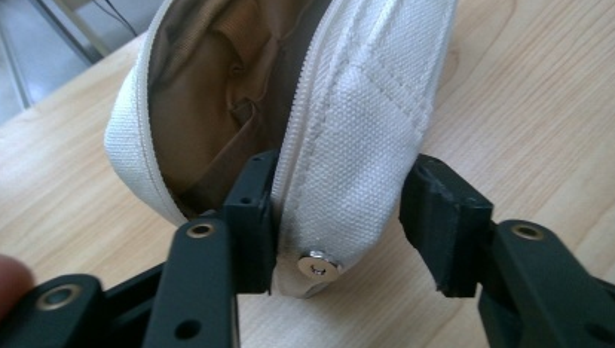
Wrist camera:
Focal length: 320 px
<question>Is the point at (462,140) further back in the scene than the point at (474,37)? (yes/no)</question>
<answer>No.</answer>
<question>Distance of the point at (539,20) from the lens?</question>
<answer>20.5 cm.</answer>
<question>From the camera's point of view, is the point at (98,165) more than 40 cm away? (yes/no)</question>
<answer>No.</answer>
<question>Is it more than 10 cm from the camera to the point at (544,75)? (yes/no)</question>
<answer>Yes.</answer>
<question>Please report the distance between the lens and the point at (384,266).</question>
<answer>14.9 cm.</answer>
